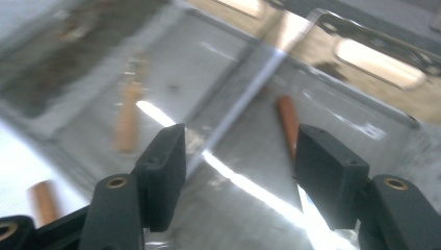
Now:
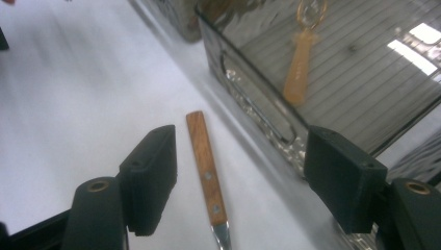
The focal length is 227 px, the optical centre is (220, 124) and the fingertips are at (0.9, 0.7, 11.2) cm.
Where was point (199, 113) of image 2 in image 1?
[42, 182]
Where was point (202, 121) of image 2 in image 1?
[45, 190]
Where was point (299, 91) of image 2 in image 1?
[126, 140]
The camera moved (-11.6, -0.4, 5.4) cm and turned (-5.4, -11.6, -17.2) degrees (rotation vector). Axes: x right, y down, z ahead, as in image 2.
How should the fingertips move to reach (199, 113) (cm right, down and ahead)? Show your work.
Same point in image 1: (42, 182)
Lens distortion: small
Corrected for the turn = (42, 182) rotated by (5.4, 11.6, 17.2) degrees = (103, 113)
Parallax in x = 103 - 199 = -96 px
Pixels from centre = 103 - 220 = -117 px
Depth = (focal length * move right - pixels from centre * move ahead) / parallax = (227 * (-11.6) - (-117) * 5.4) / (-96) = (-2633.2 - (-631.8)) / (-96) = -2001.4 / (-96) = 20.8 cm
Right of the camera = (x - centre x) * depth / focal length = (199 - 220) * 20.8 / 227 = -1.9 cm
Down from the camera = (y - centre y) * depth / focal length = (113 - 124) * 20.8 / 227 = -1.0 cm
Offset = (right, down, depth) - fingertips = (-1.9, -1.0, 20.8) - (0.9, 0.7, 11.2) = (-2.8, -1.7, 9.6) cm
Would the fingertips close on that exact spot? no
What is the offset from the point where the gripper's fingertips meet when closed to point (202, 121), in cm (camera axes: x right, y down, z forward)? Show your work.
Same point in image 1: (45, 190)
Lens distortion: small
Corrected for the turn = (45, 190) rotated by (5.4, 11.6, 17.2) degrees = (103, 120)
Parallax in x = 103 - 202 = -99 px
Pixels from centre = 103 - 220 = -117 px
Depth = (focal length * move right - pixels from centre * move ahead) / parallax = (227 * (-11.6) - (-117) * 5.4) / (-99) = (-2633.2 - (-631.8)) / (-99) = -2001.4 / (-99) = 20.2 cm
Right of the camera = (x - centre x) * depth / focal length = (202 - 220) * 20.2 / 227 = -1.6 cm
Down from the camera = (y - centre y) * depth / focal length = (121 - 124) * 20.2 / 227 = -0.3 cm
Offset = (right, down, depth) - fingertips = (-1.6, -0.3, 20.2) - (0.9, 0.7, 11.2) = (-2.5, -1.0, 9.0) cm
Would the fingertips close on that exact spot? no
